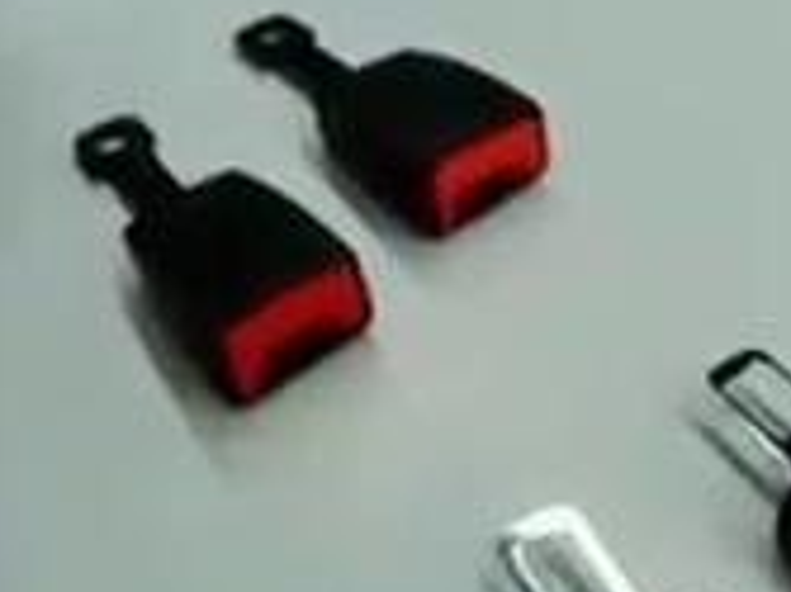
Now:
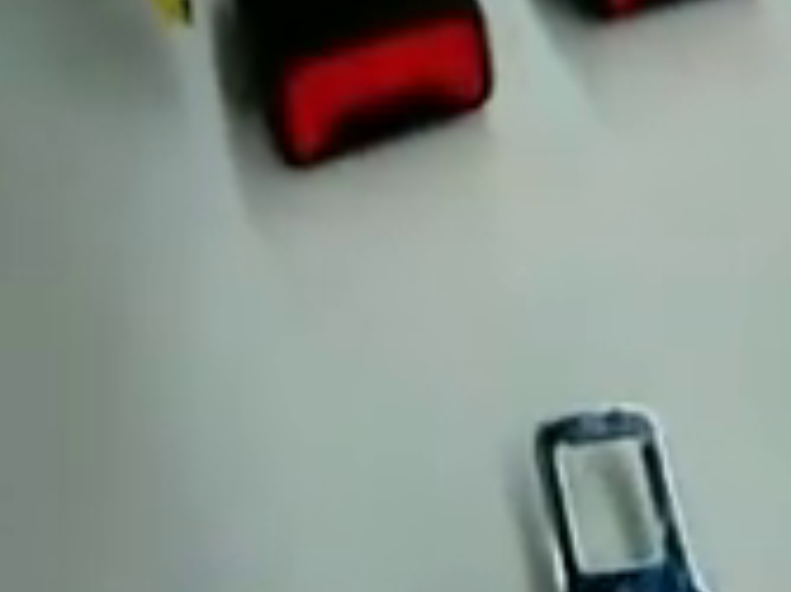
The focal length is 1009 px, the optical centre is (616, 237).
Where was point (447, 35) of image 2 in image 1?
[329, 277]
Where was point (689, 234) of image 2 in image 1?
[551, 379]
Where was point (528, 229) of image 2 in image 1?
[431, 407]
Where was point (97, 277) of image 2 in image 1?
[105, 526]
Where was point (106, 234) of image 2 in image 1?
[100, 492]
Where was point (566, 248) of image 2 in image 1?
[464, 413]
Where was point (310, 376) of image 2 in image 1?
[305, 556]
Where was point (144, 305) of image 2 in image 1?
[153, 538]
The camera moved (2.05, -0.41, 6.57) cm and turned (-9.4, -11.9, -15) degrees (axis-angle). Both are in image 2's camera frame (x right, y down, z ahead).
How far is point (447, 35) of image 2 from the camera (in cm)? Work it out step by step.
Match in image 1: (329, 277)
Lens distortion: too large to triangulate
Depth ≈ 21.1 cm
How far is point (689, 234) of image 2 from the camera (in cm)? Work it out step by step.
Match in image 1: (551, 379)
Lens distortion: small
With the camera's turn undone = (551, 379) rotated by (9.4, 11.9, 15) degrees = (746, 220)
Shift in x = 746 − 689 = 57 px
Pixels from centre = 746 − 616 = 130 px
Depth = (focal length × move right − pixels from centre × move ahead) ÷ shift = (1009 × 2.05 − 130 × 6.57) ÷ 57 = (2068.45 − 854.1) ÷ 57 = 1214.35 ÷ 57 = 21.3 cm
